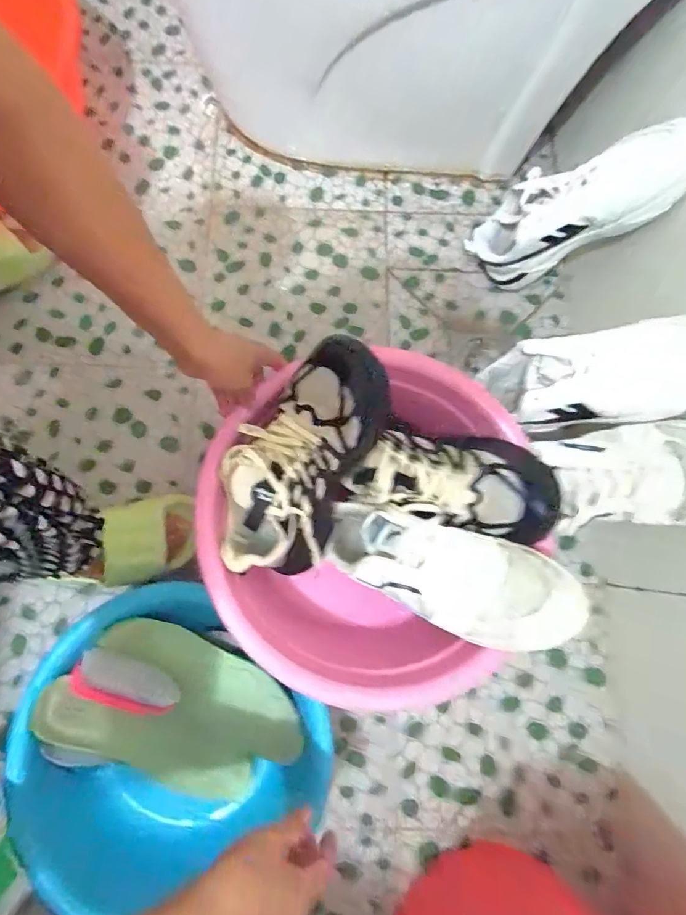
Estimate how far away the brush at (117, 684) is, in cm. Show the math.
Edges: (73, 667), (176, 703)
Actual span parallel to the image plane ≈ 12.9 cm
Apparent span = sqrt((176 - 73)^2 + (703 - 667)^2) = 109 px
Focal length ≈ 450 px
Depth = focal length * actual span / apparent span = 450 * 12.9 / 109 = 53.3 cm
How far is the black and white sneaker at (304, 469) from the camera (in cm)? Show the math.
Edges: (355, 338), (237, 574)
Actual span parallel to the image plane ≈ 28.0 cm
Apparent span = sqrt((355 - 237)^2 + (574 - 338)^2) = 264 px
Depth = focal length * actual span / apparent span = 450 * 28.0 / 264 = 47.7 cm
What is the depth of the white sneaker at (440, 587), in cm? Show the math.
Edges: (326, 548), (588, 619)
Actual span parallel to the image plane ≈ 30.0 cm
Apparent span = sqrt((588 - 326)^2 + (619 - 548)^2) = 271 px
Depth = focal length * actual span / apparent span = 450 * 30.0 / 271 = 49.8 cm
